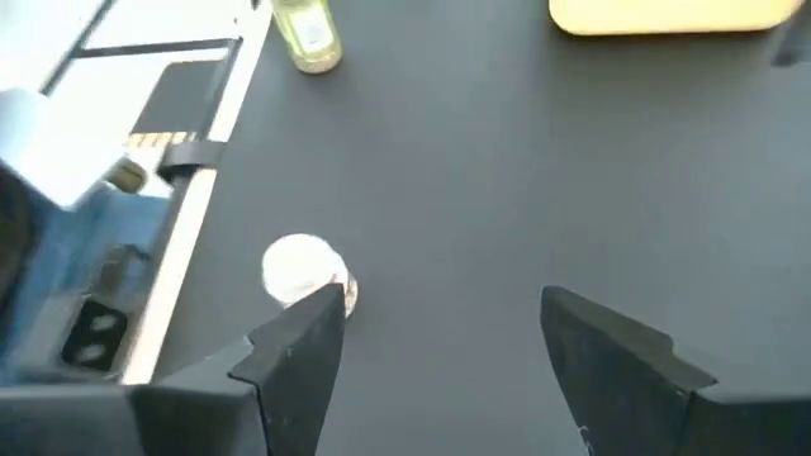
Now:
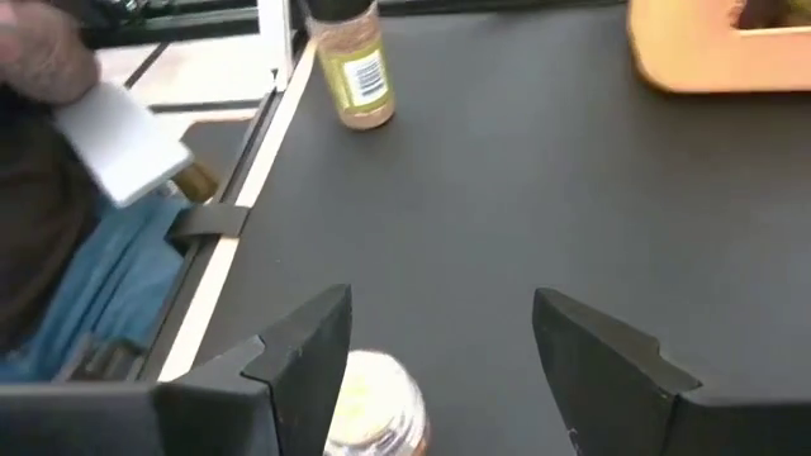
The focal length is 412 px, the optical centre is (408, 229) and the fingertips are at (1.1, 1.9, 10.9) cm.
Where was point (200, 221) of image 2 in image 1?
[182, 154]
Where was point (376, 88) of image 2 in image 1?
[323, 38]
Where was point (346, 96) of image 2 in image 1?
[297, 44]
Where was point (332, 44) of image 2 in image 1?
[280, 1]
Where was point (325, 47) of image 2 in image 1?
[276, 2]
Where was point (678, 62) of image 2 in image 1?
[580, 8]
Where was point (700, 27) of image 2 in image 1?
out of view
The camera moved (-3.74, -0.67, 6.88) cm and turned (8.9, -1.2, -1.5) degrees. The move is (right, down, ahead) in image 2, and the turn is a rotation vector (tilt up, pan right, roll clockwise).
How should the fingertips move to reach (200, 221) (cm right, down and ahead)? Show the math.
Same point in image 1: (182, 154)
Lens distortion: small
With the camera's turn undone = (182, 154) rotated by (-8.9, 1.2, 1.5) degrees = (198, 214)
Shift in y = 214 − 221 = -7 px, too small to triangulate
Estimated depth ≈ 27.3 cm
Right of the camera = (x − centre x) × depth / focal length = (200 − 408) × 27.3 / 412 = -13.8 cm
Down from the camera = (y − centre y) × depth / focal length = (221 − 229) × 27.3 / 412 = -0.5 cm
From the fingertips = (right, down, depth) − fingertips = (-13.8, -0.5, 27.3) − (1.1, 1.9, 10.9) = (-14.9, -2.4, 16.4) cm
Would closing now pinch that exact spot? no
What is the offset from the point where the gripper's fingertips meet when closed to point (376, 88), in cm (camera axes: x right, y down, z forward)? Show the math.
Same point in image 1: (323, 38)
Lens distortion: small
With the camera's turn undone = (323, 38) rotated by (-8.9, 1.2, 1.5) degrees = (340, 110)
Shift in x = 340 − 376 = -36 px
Pixels from centre = 340 − 408 = -68 px
Depth = (focal length × move right − pixels from centre × move ahead) / shift = (412 × (-3.74) − (-68) × 6.88) / (-36) = (-1540.88 − (-467.84)) / (-36) = -1073.04 / (-36) = 29.8 cm
Right of the camera = (x − centre x) × depth / focal length = (376 − 408) × 29.8 / 412 = -2.3 cm
Down from the camera = (y − centre y) × depth / focal length = (88 − 229) × 29.8 / 412 = -10.2 cm
From the fingertips = (right, down, depth) − fingertips = (-2.3, -10.2, 29.8) − (1.1, 1.9, 10.9) = (-3.4, -12.1, 18.9) cm
Would closing now pinch that exact spot? no
